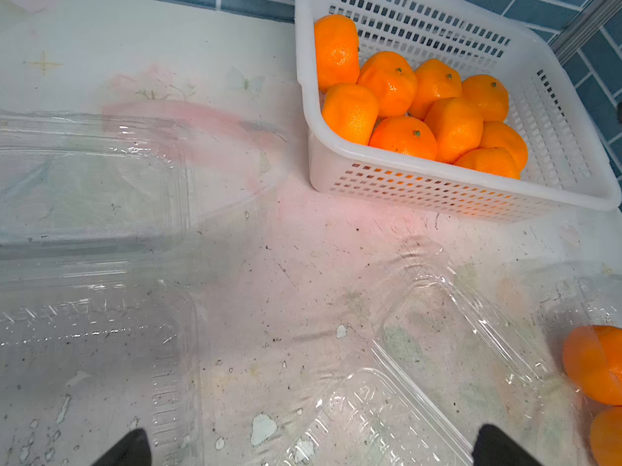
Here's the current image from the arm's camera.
Fingertip proximity: the container seen at x=26, y=338 or the orange seen at x=606, y=361?
Answer:
The container
